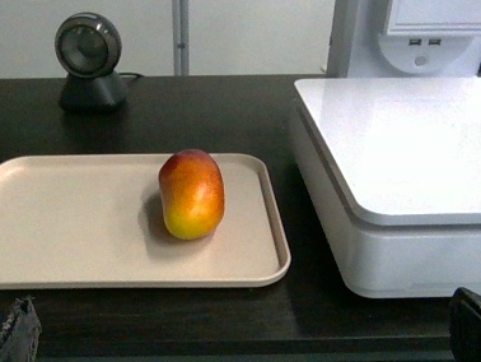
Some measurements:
the round black barcode scanner → the beige tray length (m):
0.308
the round black barcode scanner vs the beige tray farther:
round black barcode scanner
the dark red mango width (m):
0.058
the dark red mango camera depth (m):
0.447
